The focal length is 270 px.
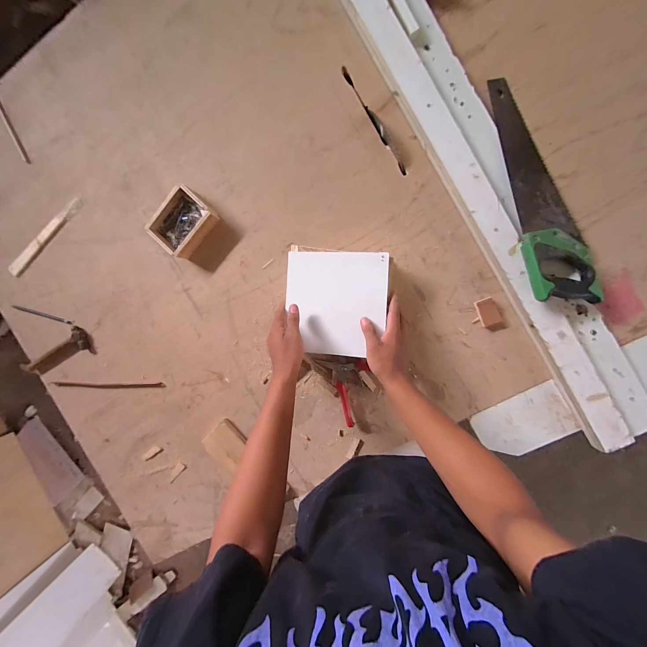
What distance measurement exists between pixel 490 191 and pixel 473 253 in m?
0.113

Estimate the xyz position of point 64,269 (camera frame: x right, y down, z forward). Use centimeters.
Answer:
(-63.5, -13.3, 67.1)

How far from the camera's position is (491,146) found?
1.674 ft

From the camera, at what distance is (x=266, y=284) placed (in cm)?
60.9

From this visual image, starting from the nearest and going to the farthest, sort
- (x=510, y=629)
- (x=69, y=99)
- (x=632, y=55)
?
(x=510, y=629)
(x=632, y=55)
(x=69, y=99)

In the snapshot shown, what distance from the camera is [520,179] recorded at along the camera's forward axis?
0.502 metres

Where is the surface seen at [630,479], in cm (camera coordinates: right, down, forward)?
(135.1, 68.5, 120.4)

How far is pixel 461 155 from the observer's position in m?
0.496

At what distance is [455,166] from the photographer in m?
0.498

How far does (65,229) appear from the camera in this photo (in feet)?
2.159

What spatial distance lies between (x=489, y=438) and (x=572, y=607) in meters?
0.412

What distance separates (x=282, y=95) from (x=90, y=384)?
0.819m

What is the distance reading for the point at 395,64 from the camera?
1.649 ft

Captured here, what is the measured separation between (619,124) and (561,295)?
32.1cm

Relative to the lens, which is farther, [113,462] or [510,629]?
[113,462]

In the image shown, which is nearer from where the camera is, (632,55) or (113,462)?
(632,55)

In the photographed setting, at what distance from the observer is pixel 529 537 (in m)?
0.304

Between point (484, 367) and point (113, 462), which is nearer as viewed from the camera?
point (484, 367)

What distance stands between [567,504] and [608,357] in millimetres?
1162

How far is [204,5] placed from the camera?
568 millimetres

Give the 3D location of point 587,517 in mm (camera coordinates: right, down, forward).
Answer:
(1164, 856, 1205)

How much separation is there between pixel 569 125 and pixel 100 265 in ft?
3.350

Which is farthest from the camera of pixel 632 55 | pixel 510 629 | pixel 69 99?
pixel 69 99
